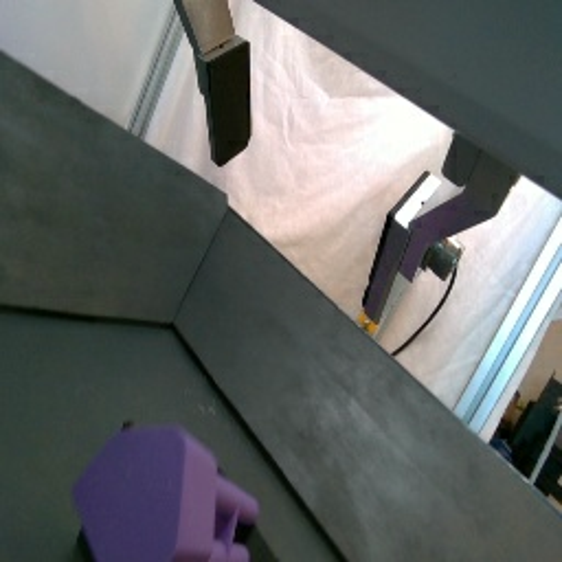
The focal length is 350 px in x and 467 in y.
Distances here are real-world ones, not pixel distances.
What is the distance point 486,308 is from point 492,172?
20.38 inches

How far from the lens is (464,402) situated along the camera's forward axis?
0.490 meters

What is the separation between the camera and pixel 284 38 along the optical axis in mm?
772

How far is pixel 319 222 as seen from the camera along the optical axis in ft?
2.112

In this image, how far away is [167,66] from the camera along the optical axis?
0.941 m

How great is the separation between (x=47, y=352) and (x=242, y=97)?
304 millimetres

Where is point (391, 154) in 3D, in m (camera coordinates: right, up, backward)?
(0.206, 0.169, -0.600)

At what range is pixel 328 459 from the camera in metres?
0.409

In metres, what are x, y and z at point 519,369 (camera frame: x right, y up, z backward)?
(0.351, -0.093, -0.487)

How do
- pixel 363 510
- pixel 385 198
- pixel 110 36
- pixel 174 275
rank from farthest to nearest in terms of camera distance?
1. pixel 110 36
2. pixel 385 198
3. pixel 174 275
4. pixel 363 510

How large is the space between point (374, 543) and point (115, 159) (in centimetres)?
47.6

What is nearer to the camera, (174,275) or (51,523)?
(51,523)

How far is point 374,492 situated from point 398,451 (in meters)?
0.052

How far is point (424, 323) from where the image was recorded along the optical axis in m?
0.554

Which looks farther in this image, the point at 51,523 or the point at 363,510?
the point at 363,510

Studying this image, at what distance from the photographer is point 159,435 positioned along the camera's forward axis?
0.503ft

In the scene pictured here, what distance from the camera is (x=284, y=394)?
0.455 metres

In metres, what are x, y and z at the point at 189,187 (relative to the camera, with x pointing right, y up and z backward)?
(-0.143, 0.122, -0.583)

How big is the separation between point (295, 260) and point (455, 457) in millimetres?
359

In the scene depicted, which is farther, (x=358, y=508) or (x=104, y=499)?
(x=358, y=508)

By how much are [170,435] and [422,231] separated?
121mm

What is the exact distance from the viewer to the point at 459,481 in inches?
15.63

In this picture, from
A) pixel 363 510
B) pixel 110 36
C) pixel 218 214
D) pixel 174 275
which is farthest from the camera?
pixel 110 36
